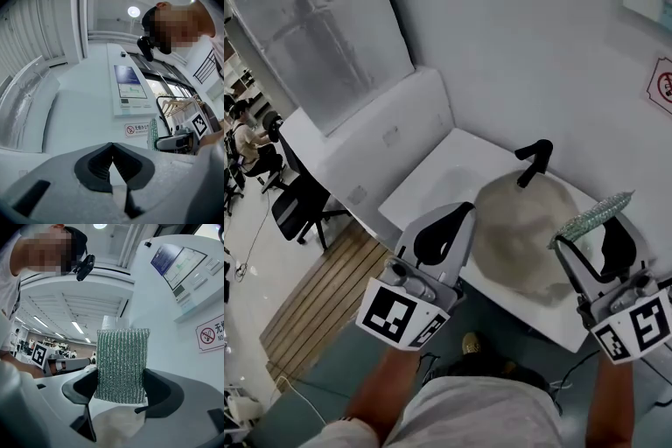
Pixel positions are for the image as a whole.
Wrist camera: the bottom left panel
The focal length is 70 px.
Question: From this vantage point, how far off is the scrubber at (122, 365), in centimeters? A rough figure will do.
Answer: That's 9 centimeters.

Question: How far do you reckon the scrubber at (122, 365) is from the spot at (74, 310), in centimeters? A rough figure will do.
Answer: It comes to 282 centimeters.

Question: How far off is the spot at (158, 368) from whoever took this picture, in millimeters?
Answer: About 339 millimeters from the camera.

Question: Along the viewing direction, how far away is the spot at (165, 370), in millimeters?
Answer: Roughly 279 millimeters.

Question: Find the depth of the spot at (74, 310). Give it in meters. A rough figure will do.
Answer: The depth is 2.28 meters.

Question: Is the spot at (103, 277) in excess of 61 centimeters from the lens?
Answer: Yes.

